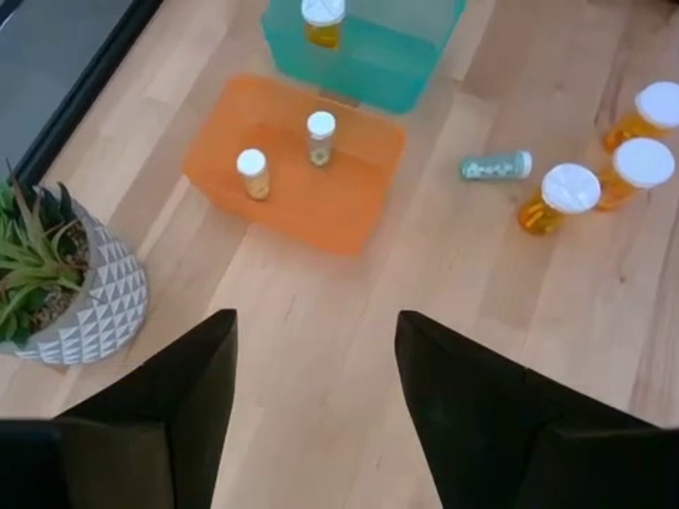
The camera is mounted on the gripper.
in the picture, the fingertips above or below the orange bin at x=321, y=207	Below
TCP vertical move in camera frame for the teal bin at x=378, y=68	Up
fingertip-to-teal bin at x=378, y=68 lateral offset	Right by 9.1 centimetres
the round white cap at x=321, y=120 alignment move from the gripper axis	Right by 3.4 centimetres and up by 3.0 centimetres
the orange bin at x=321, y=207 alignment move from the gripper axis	Right by 3.8 centimetres and down by 5.7 centimetres
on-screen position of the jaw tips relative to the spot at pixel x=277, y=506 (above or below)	Above
